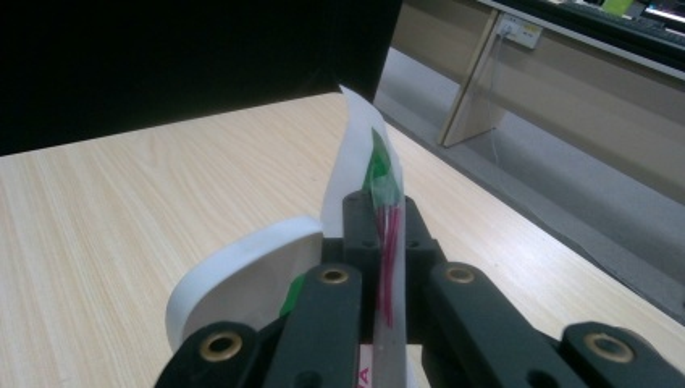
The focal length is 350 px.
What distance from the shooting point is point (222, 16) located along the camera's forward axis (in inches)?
35.85

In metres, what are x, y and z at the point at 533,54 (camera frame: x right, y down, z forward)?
(0.764, -0.556, 1.389)

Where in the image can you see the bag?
(362,173)

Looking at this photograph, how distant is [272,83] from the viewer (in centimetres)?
114.4

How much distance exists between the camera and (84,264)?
29.8 centimetres

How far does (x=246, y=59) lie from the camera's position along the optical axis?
40.56 inches

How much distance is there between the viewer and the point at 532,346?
5.1cm

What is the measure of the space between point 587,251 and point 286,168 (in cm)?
154.3

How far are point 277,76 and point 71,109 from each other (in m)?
0.570

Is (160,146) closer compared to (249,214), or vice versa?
(249,214)

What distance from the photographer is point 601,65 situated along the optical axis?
1.253 m

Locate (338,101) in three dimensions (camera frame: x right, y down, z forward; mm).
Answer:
(-6, -162, 614)

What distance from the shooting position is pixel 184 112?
38.48 inches

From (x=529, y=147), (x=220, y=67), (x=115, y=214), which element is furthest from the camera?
(x=529, y=147)

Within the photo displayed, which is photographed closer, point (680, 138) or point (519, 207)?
point (680, 138)

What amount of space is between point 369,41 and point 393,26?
9.5 centimetres

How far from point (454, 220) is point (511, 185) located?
148.2cm

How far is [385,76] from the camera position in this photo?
95.60 inches
